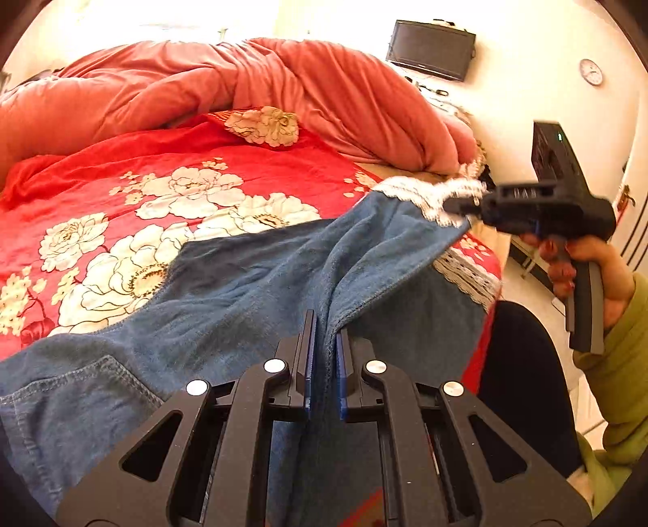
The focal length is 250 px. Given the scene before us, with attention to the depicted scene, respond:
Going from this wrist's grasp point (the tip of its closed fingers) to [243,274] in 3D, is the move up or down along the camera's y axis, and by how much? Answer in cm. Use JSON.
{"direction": "up", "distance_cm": 2.3}

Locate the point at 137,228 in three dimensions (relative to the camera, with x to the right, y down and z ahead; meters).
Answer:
(-0.213, -0.036, 0.226)

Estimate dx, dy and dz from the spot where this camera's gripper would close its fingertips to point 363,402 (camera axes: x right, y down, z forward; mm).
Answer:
(12, 8, -65)

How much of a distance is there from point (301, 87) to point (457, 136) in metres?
0.496

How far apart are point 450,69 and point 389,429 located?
89.69 inches

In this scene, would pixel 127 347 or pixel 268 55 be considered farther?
pixel 268 55

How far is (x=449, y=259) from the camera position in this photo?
28.4 cm

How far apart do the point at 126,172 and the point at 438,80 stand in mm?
2209

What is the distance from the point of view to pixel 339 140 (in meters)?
0.582

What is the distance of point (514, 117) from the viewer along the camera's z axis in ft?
3.925

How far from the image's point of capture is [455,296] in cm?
23.9

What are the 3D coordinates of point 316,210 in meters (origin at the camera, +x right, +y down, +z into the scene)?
(-0.009, -0.067, 0.337)

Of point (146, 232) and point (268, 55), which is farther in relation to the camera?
point (268, 55)

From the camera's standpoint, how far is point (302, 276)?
0.594 ft

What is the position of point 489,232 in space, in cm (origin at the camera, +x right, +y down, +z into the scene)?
(35.3, -5.8, 44.4)

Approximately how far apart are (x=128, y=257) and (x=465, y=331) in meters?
0.335

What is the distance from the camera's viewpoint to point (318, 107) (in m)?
0.562

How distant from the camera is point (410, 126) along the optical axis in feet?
1.706

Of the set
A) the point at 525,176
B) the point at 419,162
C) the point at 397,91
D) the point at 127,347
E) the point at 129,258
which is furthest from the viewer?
the point at 525,176

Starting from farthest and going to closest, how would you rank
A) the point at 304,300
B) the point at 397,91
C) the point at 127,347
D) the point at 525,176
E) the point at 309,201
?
the point at 525,176 → the point at 397,91 → the point at 309,201 → the point at 304,300 → the point at 127,347

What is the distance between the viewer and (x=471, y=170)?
4.166 feet

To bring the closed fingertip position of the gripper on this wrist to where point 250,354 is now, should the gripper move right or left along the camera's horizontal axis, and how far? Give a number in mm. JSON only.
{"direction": "left", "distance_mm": 41}

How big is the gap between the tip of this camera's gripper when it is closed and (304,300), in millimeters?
37

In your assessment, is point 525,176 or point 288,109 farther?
point 525,176

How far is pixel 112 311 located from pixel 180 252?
0.258 feet

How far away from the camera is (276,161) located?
1.472 feet

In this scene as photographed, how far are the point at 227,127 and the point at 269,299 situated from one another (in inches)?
17.94
